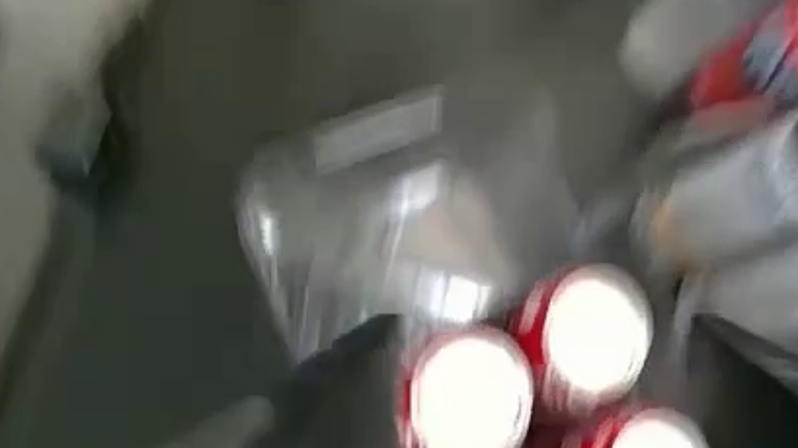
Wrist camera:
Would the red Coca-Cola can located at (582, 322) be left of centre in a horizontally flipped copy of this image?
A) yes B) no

A

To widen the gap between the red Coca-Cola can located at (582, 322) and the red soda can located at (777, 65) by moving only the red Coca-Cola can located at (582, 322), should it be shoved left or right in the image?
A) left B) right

A

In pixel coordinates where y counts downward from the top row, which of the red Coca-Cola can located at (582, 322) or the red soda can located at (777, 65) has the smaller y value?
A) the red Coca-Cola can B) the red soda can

B

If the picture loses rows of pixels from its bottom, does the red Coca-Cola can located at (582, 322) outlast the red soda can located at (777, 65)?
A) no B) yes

A

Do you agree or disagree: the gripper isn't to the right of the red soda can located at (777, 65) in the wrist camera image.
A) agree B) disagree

A

